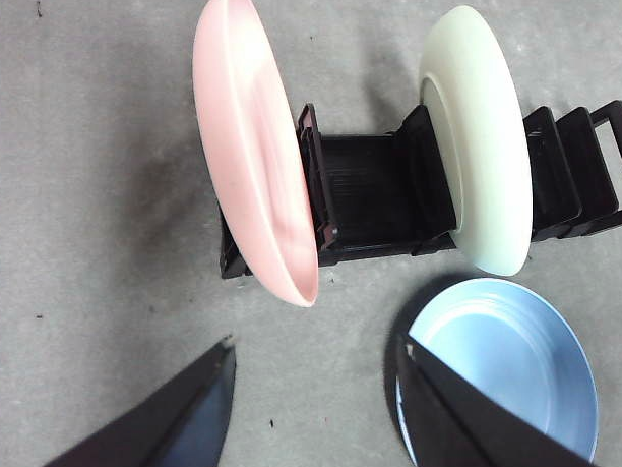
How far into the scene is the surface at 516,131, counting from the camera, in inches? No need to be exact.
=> 10
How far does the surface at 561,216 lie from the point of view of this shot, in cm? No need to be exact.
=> 40
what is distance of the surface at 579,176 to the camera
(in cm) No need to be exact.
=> 41
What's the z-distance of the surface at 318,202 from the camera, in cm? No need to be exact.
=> 34
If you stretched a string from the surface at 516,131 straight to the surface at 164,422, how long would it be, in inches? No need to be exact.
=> 10
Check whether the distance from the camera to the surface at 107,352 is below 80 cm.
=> yep
